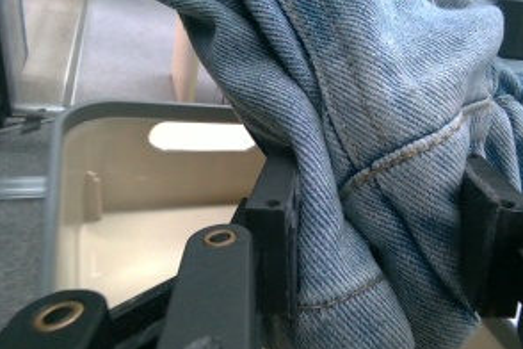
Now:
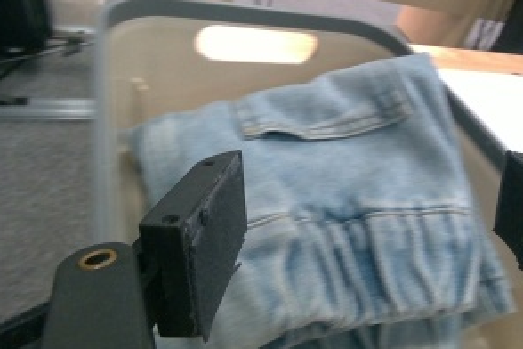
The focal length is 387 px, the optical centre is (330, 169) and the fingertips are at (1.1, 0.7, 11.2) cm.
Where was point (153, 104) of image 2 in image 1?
[104, 194]
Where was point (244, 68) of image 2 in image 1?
[194, 157]
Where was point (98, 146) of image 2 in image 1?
[50, 229]
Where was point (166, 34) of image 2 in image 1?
[118, 133]
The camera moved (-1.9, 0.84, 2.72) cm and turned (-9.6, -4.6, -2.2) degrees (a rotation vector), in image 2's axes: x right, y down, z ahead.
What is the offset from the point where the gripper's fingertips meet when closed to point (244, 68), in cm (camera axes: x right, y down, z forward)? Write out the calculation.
Match in image 1: (194, 157)
Lens distortion: small
Without the rotation = (194, 157) rotated by (9.6, 4.6, 2.2) degrees = (228, 88)
Shift in y = 88 - 68 = 20 px
Pixels from centre = 88 - 169 = -81 px
Depth = (focal length × move down - pixels from centre × move ahead) / shift = (387 × 0.84 - (-81) × 2.72) / 20 = (325.08 - (-220.32)) / 20 = 545.4 / 20 = 27.3 cm
Right of the camera = (x - centre x) × depth / focal length = (244 - 330) × 27.3 / 387 = -6.1 cm
Down from the camera = (y - centre y) × depth / focal length = (68 - 169) × 27.3 / 387 = -7.1 cm
Offset = (right, down, depth) - fingertips = (-6.1, -7.1, 27.3) - (1.1, 0.7, 11.2) = (-7.2, -7.8, 16.1) cm
Between the fingers? no
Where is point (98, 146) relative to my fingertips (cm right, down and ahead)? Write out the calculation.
Match in image 1: (50, 229)
Lens distortion: small
Without the rotation = (50, 229) rotated by (9.6, 4.6, 2.2) degrees = (96, 153)
Shift in y = 153 - 146 = 7 px, too small to triangulate
Depth by eye ≈ 13.8 cm
Right of the camera = (x - centre x) × depth / focal length = (98 - 330) × 13.8 / 387 = -8.3 cm
Down from the camera = (y - centre y) × depth / focal length = (146 - 169) × 13.8 / 387 = -0.8 cm
Offset = (right, down, depth) - fingertips = (-8.3, -0.8, 13.8) - (1.1, 0.7, 11.2) = (-9.4, -1.5, 2.6) cm
Between the fingers? no
